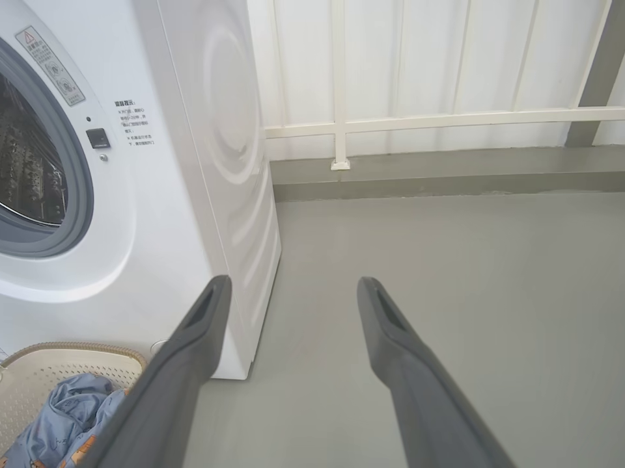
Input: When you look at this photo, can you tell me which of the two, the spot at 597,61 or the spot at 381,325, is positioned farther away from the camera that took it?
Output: spot at 597,61
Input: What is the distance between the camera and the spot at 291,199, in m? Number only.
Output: 1.242
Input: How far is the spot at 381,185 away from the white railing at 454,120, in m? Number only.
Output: 0.334
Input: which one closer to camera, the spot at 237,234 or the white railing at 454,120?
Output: spot at 237,234
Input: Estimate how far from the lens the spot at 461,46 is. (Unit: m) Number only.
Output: 1.080
